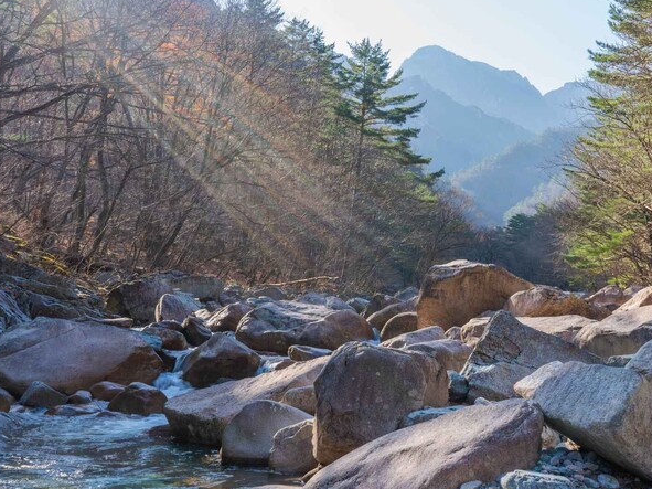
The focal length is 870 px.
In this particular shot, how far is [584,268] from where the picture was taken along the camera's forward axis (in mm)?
39149

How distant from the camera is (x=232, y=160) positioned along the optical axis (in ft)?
68.4

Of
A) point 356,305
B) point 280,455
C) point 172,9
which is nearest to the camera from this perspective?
point 280,455

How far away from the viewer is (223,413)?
752 cm

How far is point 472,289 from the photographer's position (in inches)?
534

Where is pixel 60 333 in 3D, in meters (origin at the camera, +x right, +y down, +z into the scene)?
(-2.91, 0.98, 9.76)

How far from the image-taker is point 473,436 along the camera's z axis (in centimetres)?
448

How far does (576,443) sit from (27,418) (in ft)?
18.2

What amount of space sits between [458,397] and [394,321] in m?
6.63

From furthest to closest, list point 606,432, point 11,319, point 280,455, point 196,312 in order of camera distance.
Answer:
1. point 196,312
2. point 11,319
3. point 280,455
4. point 606,432

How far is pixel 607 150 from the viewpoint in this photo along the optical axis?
70.4ft

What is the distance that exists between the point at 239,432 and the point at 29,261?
9127 millimetres

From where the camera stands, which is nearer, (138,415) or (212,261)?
(138,415)

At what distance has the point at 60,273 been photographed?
51.1ft

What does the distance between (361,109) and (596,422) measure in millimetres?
36886

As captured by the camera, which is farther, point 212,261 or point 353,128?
point 353,128

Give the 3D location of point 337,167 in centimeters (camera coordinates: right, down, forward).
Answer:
(42, -285, 3229)

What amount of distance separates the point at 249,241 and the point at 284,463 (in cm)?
1950

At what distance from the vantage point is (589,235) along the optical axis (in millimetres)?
34970

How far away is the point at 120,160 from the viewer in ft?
55.9

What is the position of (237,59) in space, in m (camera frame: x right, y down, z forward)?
(-2.15, -4.54, 21.57)

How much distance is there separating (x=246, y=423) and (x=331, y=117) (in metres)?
31.4

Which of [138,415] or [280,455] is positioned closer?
[280,455]
